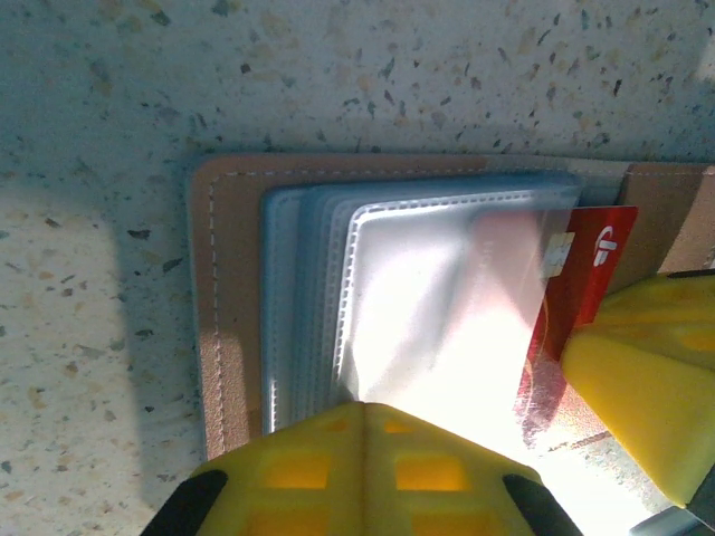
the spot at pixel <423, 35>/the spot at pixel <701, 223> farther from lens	The spot at pixel <701, 223>.
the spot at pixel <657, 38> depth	9.9 cm.
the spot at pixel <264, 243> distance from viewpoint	7.5 cm.
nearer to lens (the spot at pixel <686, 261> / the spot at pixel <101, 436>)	The spot at pixel <101, 436>.
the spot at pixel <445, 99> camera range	8.4 cm.
